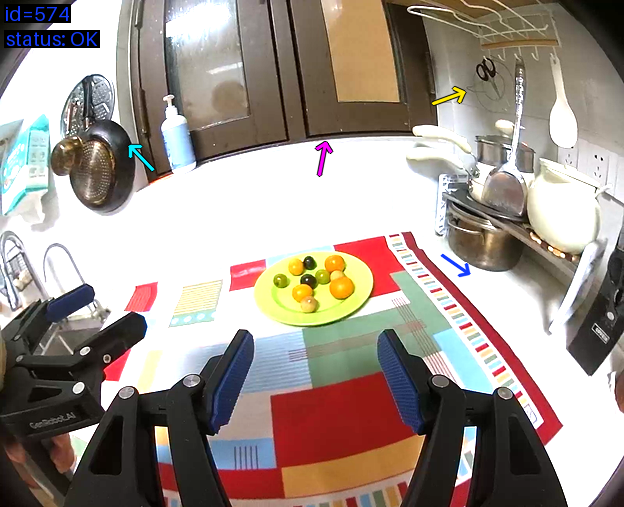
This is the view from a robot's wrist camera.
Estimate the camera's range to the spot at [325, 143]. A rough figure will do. 46 cm
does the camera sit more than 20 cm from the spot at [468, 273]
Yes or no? yes
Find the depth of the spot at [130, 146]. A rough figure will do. 35 cm
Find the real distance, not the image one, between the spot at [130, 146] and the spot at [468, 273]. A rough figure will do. 77 cm
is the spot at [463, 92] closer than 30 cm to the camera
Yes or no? no
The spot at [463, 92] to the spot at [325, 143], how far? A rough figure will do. 39 cm
